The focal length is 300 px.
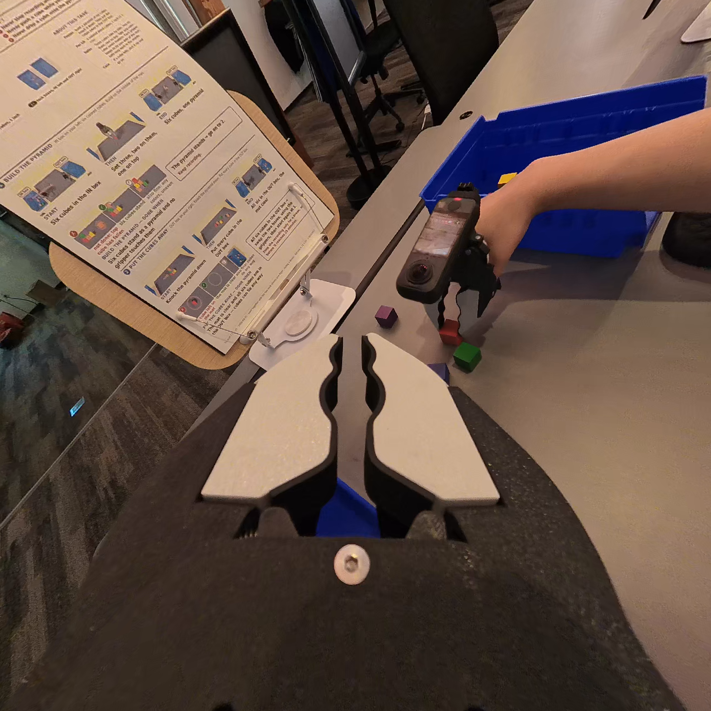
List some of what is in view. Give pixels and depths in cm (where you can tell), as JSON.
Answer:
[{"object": "worktop", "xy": [577, 423], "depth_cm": 32.0}, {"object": "yellow cube", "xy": [507, 179]}, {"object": "blue bin", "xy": [577, 134], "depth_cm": 46.7}]

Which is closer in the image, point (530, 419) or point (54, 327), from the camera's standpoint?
point (530, 419)

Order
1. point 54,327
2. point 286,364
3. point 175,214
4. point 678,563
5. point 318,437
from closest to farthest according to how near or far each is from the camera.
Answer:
point 318,437
point 286,364
point 678,563
point 175,214
point 54,327

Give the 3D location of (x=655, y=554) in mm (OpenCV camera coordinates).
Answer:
(250, 166, 249)

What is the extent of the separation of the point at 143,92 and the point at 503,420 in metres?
0.582

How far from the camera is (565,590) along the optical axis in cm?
5.0

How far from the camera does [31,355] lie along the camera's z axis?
159.34 inches

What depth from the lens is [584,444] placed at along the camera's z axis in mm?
308

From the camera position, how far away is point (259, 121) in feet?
1.384

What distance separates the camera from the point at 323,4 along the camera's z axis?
729 millimetres

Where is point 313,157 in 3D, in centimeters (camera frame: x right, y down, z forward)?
(-43.9, -206.7, 311.6)

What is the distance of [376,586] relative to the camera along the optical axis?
0.154 ft

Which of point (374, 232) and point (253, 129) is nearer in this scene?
point (253, 129)

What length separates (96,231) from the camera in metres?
0.338

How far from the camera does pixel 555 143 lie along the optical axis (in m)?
0.490

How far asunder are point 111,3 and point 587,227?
0.638 metres

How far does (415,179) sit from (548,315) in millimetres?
492

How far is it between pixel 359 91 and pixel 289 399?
14.757 feet
